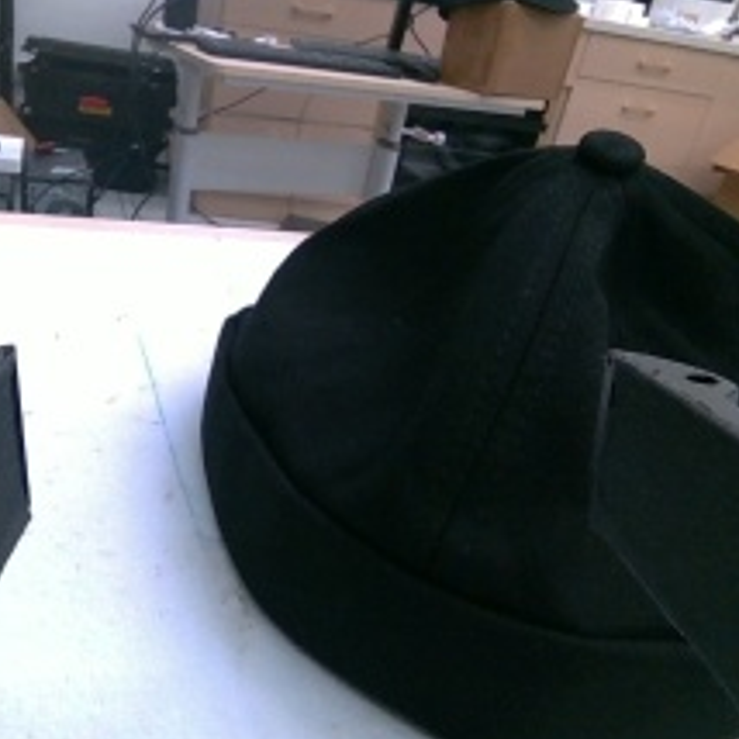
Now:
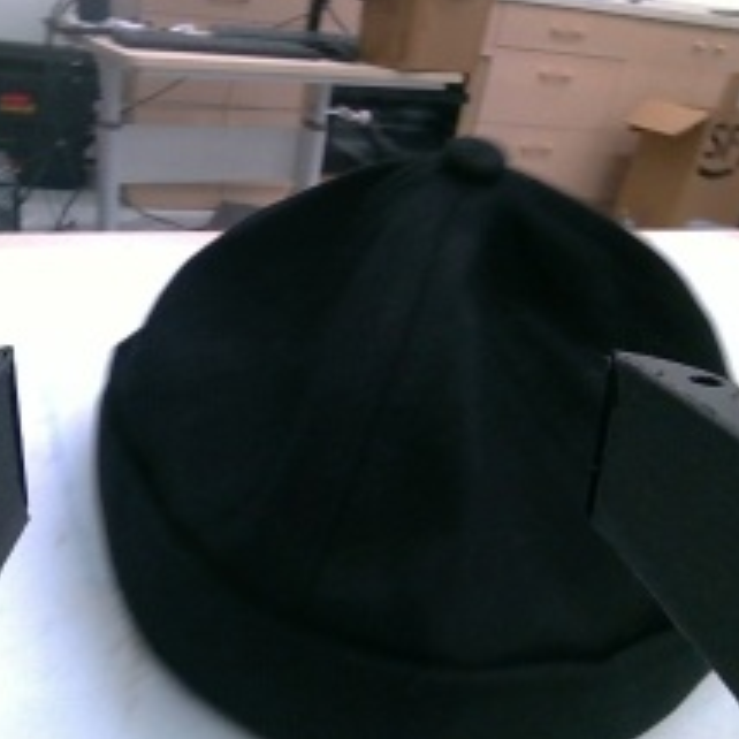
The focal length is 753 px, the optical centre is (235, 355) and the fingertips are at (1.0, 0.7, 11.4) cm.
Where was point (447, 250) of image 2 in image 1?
[581, 236]
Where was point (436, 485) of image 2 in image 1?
[567, 456]
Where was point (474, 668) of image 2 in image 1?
[595, 637]
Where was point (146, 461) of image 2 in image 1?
[264, 422]
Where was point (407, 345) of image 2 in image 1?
[542, 322]
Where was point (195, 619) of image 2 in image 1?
[309, 572]
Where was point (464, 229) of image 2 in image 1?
[599, 218]
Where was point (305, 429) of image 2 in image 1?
[435, 396]
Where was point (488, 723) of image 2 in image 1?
[604, 693]
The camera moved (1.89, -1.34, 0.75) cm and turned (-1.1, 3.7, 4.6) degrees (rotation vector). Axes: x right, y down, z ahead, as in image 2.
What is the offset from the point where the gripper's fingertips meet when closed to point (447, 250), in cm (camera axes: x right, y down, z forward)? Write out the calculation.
Same point in image 1: (581, 236)
Lens distortion: small
With the camera's turn undone = (581, 236) rotated by (1.1, -3.7, -4.6) degrees = (514, 200)
Parallax in x = 514 - 447 = 67 px
Pixels from centre = 514 - 235 = 279 px
Depth = (focal length * move right - pixels from centre * move ahead) / parallax = (753 * 1.89 - 279 * 0.75) / 67 = (1423.17 - 209.25) / 67 = 1213.92 / 67 = 18.1 cm
Right of the camera = (x - centre x) * depth / focal length = (447 - 235) * 18.1 / 753 = 5.1 cm
Down from the camera = (y - centre y) * depth / focal length = (250 - 355) * 18.1 / 753 = -2.5 cm
Offset = (right, down, depth) - fingertips = (5.1, -2.5, 18.1) - (1.0, 0.7, 11.4) = (4.1, -3.2, 6.7) cm
Between the fingers? no
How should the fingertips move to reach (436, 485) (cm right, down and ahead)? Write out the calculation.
Same point in image 1: (567, 456)
Lens distortion: small
With the camera's turn undone = (567, 456) rotated by (1.1, -3.7, -4.6) degrees = (516, 415)
Parallax in x = 516 - 436 = 80 px
Pixels from centre = 516 - 235 = 281 px
Depth = (focal length * move right - pixels from centre * move ahead) / parallax = (753 * 1.89 - 281 * 0.75) / 80 = (1423.17 - 210.75) / 80 = 1212.42 / 80 = 15.2 cm
Right of the camera = (x - centre x) * depth / focal length = (436 - 235) * 15.2 / 753 = 4.1 cm
Down from the camera = (y - centre y) * depth / focal length = (485 - 355) * 15.2 / 753 = 2.6 cm
Offset = (right, down, depth) - fingertips = (4.1, 2.6, 15.2) - (1.0, 0.7, 11.4) = (3.1, 1.9, 3.8) cm
Between the fingers? no
